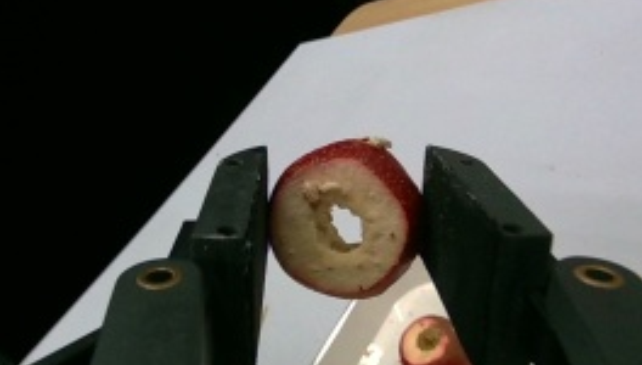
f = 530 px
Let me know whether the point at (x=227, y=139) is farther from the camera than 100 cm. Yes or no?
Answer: no
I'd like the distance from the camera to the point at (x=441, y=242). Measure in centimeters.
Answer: around 9.1 cm
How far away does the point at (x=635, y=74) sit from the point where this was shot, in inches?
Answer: around 10.7 in
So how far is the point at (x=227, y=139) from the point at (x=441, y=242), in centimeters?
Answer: around 49.3 cm
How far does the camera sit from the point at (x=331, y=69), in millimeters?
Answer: around 526 mm
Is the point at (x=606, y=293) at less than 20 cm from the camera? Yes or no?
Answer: yes
